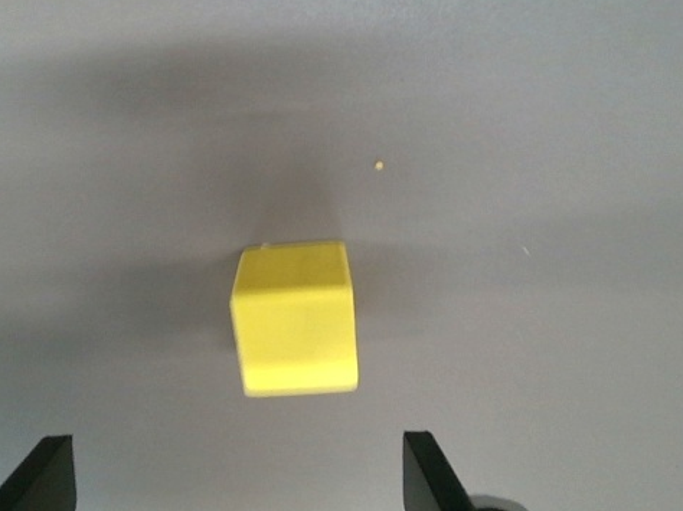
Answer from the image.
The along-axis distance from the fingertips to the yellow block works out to 6.4 cm.
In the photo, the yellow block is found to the right of the gripper.
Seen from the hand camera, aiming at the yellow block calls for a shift up.
